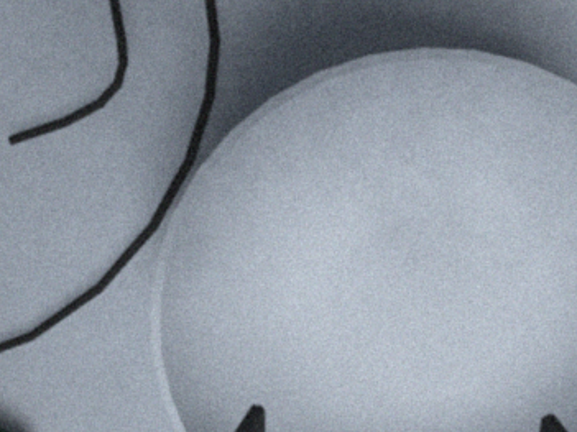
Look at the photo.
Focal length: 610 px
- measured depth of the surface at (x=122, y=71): 8.5 inches
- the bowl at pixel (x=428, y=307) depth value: 8.0 inches
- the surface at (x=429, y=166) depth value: 7.7 inches
